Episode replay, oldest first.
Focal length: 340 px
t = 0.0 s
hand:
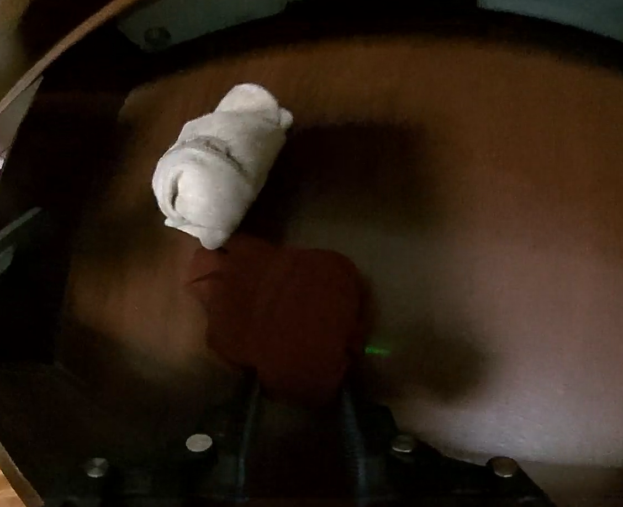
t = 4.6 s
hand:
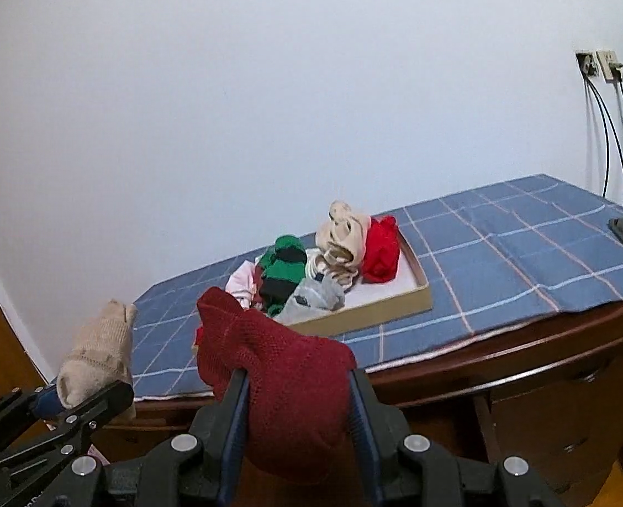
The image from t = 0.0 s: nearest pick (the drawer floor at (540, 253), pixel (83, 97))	the drawer floor at (540, 253)
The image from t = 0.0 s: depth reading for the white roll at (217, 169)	12.9 centimetres
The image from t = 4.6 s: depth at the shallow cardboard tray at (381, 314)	37.3 centimetres
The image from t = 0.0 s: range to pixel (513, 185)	12.5 centimetres
